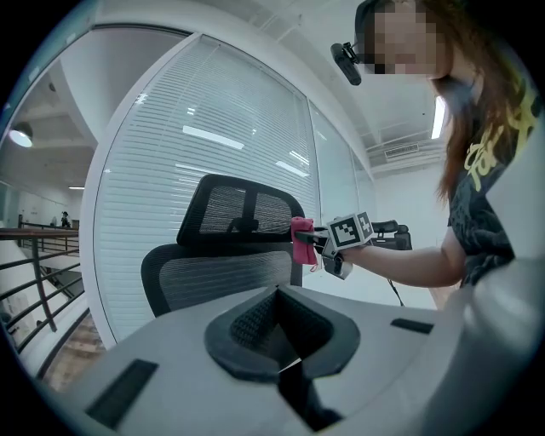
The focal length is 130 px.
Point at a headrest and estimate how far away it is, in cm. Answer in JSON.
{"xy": [230, 209], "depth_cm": 30.5}
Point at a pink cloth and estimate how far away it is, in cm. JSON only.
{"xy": [303, 252], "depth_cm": 36.3}
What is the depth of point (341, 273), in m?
0.284
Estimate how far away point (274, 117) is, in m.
0.693
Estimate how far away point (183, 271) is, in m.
0.273
